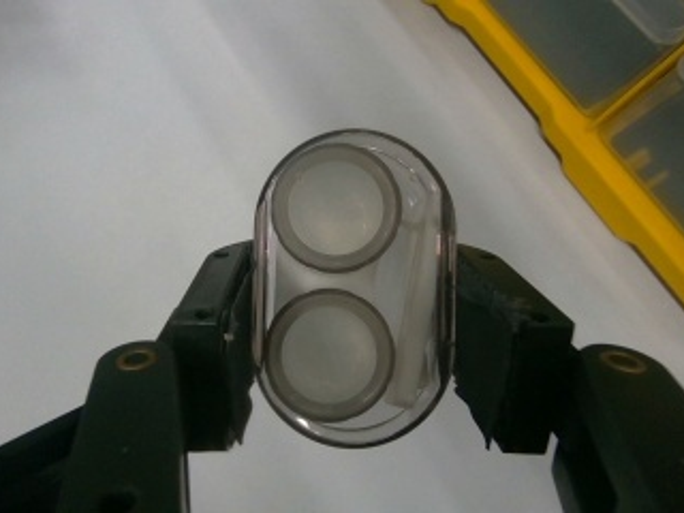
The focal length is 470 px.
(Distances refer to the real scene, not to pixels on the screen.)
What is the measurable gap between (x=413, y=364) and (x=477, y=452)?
0.634 ft

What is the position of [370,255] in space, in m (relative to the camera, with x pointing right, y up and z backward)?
(0.005, 0.000, -0.080)

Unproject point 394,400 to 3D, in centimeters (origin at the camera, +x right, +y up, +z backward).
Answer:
(0.9, -2.5, -8.3)

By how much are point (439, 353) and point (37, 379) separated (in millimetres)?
249

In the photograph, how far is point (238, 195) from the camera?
276mm

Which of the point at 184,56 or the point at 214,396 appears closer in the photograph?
the point at 214,396

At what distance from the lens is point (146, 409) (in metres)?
0.057

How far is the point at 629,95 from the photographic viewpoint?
0.771 ft

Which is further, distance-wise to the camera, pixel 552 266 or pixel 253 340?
pixel 552 266

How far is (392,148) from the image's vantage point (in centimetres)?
8.4

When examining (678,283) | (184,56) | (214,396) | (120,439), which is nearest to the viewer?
(120,439)

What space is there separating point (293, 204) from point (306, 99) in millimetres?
232

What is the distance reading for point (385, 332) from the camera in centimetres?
8.1

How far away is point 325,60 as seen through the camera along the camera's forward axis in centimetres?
30.1

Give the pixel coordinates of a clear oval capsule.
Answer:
(349,283)

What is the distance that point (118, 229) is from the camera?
0.266 m

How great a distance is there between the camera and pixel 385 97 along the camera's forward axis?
0.296 metres

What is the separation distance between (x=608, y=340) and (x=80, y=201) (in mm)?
314
